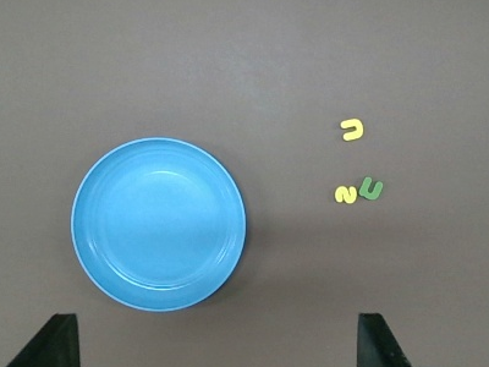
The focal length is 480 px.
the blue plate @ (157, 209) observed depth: 55.6 cm
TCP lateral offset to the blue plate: 9.9 cm to the left
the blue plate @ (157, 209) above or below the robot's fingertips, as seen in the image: above
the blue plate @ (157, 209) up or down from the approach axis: down
